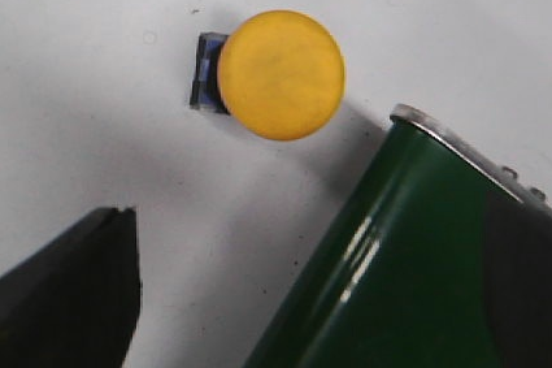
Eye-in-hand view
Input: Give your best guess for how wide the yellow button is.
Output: 3.7 cm
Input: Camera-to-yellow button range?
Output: 18.4 cm
